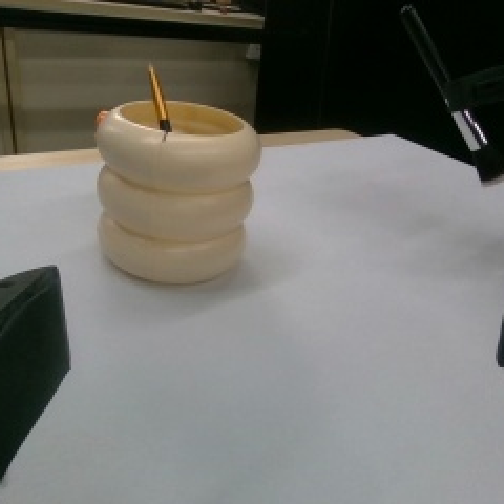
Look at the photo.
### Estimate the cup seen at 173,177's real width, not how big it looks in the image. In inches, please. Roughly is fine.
4 inches

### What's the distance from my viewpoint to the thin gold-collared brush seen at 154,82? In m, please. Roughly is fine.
0.31 meters

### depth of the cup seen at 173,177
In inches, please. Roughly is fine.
10 inches

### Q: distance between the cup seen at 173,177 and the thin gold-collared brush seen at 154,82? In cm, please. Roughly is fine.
9 centimeters

